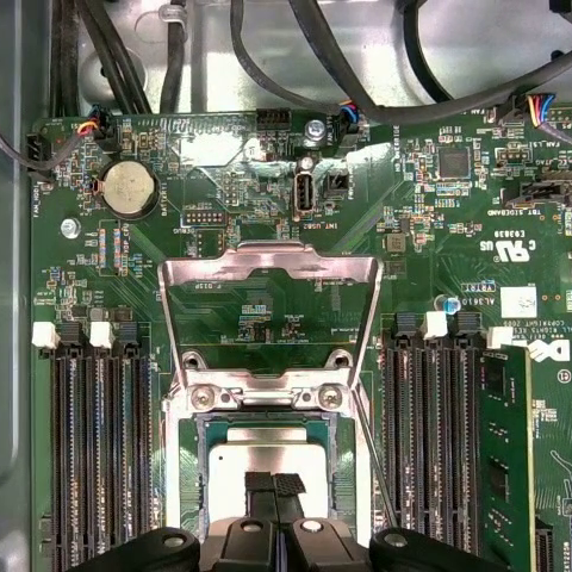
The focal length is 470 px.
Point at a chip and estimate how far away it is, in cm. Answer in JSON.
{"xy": [453, 157], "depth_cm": 17.6}
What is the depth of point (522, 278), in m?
0.174
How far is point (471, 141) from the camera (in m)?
0.177
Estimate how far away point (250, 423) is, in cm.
17.2
